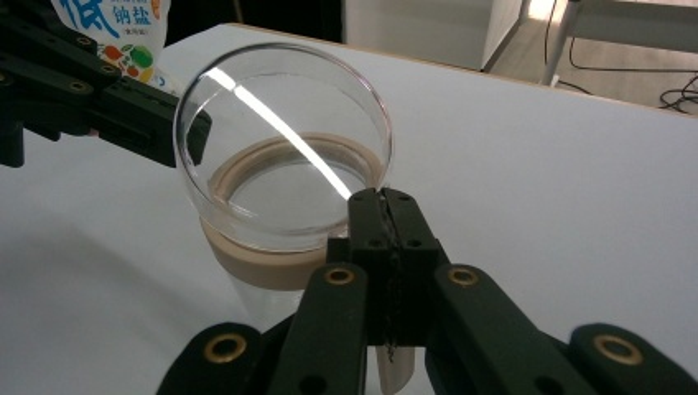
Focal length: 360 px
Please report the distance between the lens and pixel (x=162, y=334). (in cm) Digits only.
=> 20.6
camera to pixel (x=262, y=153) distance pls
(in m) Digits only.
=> 0.150
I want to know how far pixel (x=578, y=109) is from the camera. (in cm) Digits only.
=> 34.7
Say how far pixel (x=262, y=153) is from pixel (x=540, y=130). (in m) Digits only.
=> 0.278
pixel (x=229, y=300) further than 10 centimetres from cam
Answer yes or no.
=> yes
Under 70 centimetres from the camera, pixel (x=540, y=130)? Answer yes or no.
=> yes
